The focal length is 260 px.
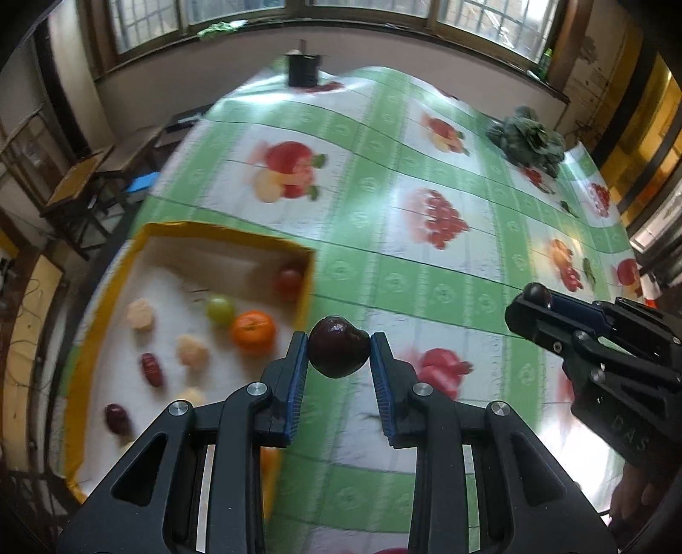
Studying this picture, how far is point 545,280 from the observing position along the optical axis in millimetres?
255

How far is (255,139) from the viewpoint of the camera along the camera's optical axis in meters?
0.280

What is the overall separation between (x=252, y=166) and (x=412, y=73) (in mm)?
1121

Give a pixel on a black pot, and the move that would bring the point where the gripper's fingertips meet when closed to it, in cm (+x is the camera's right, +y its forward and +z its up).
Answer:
[301,70], offset (-5.7, 19.0, 36.6)

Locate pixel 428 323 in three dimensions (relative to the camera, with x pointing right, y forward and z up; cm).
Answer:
(8.1, 22.4, -4.0)

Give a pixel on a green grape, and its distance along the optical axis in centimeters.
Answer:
(220, 310), 19.5 centimeters

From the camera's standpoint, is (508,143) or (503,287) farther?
(508,143)

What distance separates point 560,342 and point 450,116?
1.533 ft

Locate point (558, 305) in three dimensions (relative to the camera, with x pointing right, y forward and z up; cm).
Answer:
(12.9, 11.3, -1.6)

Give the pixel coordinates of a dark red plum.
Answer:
(338, 352)

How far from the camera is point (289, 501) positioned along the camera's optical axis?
0.145m

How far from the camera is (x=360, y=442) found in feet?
0.567

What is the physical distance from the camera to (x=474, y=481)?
152 millimetres

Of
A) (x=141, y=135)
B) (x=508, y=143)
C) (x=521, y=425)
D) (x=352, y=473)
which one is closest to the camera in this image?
(x=521, y=425)

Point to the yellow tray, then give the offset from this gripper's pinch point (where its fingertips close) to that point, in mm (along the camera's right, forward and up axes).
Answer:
[222,233], offset (-98, 76, 73)

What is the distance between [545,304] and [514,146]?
0.408m

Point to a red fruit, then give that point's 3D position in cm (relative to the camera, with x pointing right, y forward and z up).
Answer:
(289, 279), at (-3.9, 20.7, -0.1)

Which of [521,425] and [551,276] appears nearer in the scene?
[521,425]

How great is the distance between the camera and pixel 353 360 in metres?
0.115

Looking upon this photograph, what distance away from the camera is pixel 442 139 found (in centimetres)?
36.2

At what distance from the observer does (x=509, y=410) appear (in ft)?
0.204

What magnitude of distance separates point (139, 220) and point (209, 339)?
172 millimetres

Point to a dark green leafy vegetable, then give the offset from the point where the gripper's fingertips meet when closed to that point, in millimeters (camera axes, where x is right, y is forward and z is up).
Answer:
(529, 139), offset (354, 208, 293)
